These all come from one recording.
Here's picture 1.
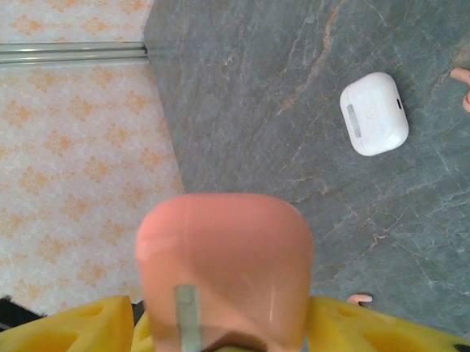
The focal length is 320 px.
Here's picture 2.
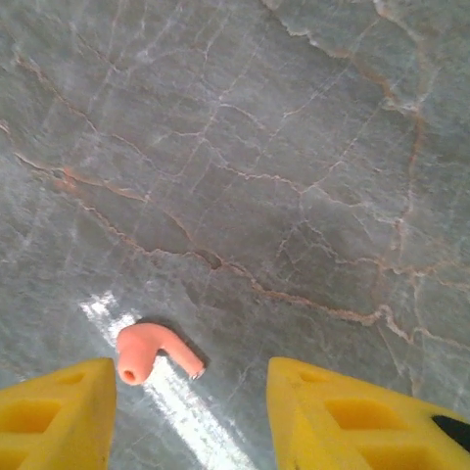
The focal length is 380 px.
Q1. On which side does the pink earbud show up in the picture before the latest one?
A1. right

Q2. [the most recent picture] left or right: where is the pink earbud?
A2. left

